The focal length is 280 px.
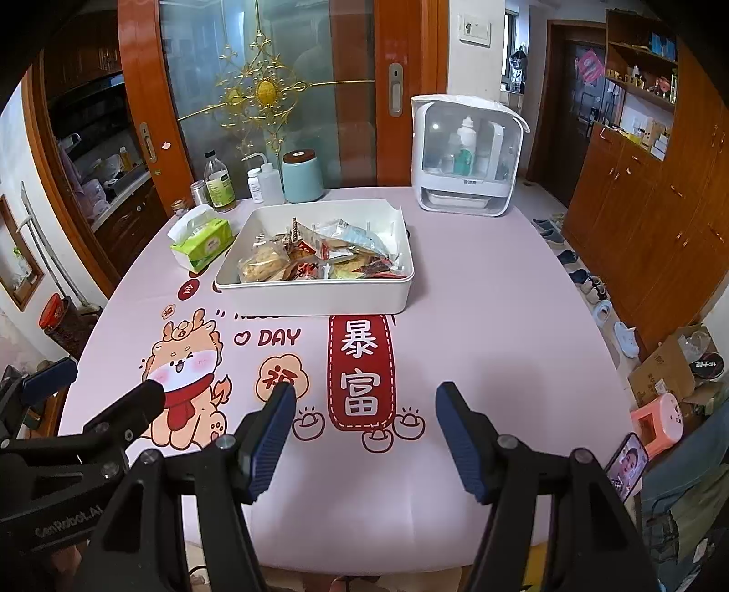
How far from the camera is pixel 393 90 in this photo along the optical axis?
56.5 centimetres

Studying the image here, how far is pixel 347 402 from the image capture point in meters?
0.36

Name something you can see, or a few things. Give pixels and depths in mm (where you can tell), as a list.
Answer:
- white rectangular bin [314, 295]: 413 mm
- cardboard box [675, 370]

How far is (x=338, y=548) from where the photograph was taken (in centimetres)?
23.8

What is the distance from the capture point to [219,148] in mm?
670

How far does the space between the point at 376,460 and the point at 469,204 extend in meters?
0.62

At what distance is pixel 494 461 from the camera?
0.239 ft

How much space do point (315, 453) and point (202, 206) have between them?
0.59 metres

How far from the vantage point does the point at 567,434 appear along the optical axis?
0.999 ft

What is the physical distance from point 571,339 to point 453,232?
14.04 inches

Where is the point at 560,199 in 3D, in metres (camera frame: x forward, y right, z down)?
(2.308, 2.136, -1.252)

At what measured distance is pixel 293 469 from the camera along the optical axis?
30.4 cm

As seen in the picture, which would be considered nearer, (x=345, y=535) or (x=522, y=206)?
(x=345, y=535)

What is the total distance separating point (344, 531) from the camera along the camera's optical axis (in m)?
0.25

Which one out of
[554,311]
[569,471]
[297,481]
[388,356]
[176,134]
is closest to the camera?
[569,471]

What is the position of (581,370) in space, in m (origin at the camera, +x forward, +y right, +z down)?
(0.367, 0.373, 0.099)

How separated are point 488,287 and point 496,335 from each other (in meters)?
0.11

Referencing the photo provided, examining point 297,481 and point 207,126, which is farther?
point 207,126
